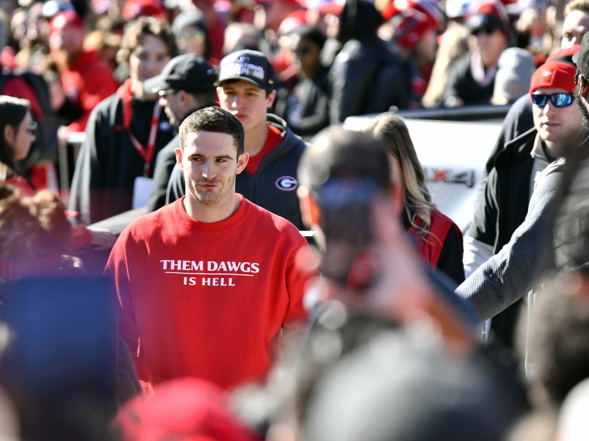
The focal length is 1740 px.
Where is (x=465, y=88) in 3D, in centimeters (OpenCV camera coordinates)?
(160, -124, 1632)

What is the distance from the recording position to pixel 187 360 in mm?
7314

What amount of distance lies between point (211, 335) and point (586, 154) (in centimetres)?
212

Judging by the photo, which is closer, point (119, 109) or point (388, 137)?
point (388, 137)

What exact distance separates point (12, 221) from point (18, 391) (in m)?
3.80

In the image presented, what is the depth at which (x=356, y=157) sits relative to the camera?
3844 mm

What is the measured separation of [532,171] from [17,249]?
3.16 metres

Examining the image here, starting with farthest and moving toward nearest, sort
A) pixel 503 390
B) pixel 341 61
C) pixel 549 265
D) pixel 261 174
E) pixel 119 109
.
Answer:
1. pixel 341 61
2. pixel 119 109
3. pixel 261 174
4. pixel 549 265
5. pixel 503 390

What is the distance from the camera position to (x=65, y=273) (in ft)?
18.1

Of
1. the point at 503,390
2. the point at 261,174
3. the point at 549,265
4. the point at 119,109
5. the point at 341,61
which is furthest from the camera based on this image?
the point at 341,61

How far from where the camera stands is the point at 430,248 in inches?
323

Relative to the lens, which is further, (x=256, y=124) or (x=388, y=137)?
(x=256, y=124)

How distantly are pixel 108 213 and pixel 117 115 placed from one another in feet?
2.47

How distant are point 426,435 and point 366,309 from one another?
2.22 ft

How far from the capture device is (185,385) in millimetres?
3384

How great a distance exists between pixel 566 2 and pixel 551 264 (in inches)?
304

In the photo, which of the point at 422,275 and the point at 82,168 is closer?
the point at 422,275

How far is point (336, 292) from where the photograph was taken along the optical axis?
12.7 ft

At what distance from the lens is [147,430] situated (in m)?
3.32

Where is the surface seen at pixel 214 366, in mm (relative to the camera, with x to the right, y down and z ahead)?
(-338, 618, 7342)

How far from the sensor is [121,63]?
17.6 meters

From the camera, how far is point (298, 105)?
17516 mm

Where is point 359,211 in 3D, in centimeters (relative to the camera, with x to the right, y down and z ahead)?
(14, -2, 369)
